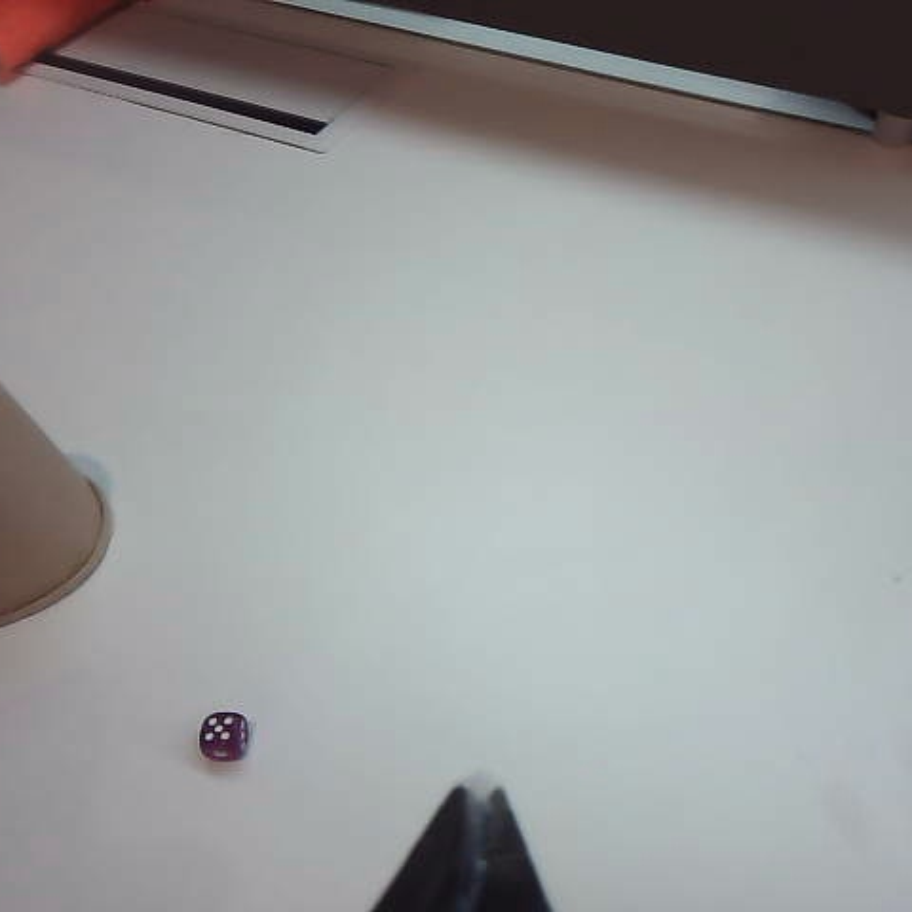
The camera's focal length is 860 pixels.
- the purple die near (227,738) lateral displacement from the fingertips (cm; use signs: + is right): -9.9
- the cup near (6,523) lateral position vs fingertips (cm; positive means right): -17.9
- the purple die near (227,738) ahead of fingertips along the approach axis (cm): 12.3
- the cup near (6,523) distance along gripper axis (cm): 17.0
